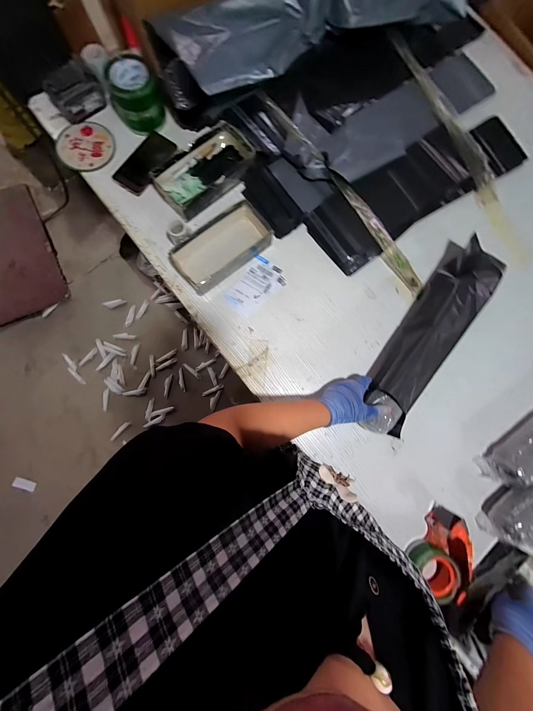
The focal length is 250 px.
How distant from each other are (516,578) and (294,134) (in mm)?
1096

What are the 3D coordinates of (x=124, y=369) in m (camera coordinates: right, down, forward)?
(-0.756, 0.075, 1.320)

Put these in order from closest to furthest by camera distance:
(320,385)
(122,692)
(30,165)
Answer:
1. (122,692)
2. (320,385)
3. (30,165)

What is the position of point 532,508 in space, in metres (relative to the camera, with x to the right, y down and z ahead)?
(0.527, 0.303, 0.493)

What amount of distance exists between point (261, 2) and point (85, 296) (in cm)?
133.7

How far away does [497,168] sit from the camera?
2.132 feet

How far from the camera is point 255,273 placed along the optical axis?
582 mm

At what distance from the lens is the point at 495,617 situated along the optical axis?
0.45 meters

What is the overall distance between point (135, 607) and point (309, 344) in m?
0.50

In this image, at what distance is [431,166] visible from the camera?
0.62 metres

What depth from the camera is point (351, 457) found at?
54.6 centimetres

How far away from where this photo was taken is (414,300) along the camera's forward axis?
59.8 centimetres

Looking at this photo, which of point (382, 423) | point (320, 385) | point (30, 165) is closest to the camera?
point (382, 423)

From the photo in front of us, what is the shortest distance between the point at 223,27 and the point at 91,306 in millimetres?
1241

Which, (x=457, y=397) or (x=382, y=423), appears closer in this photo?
(x=382, y=423)

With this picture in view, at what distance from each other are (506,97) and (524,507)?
3.338ft

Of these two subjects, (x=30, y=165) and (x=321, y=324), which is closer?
(x=321, y=324)

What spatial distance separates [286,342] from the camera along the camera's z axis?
56.8 centimetres

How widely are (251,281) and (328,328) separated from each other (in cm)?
21.1

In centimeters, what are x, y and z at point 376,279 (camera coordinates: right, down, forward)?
(26.2, -18.1, 59.2)

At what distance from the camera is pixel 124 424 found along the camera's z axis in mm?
1280

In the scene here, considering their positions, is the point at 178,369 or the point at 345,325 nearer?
the point at 345,325

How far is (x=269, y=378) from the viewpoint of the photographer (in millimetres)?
555
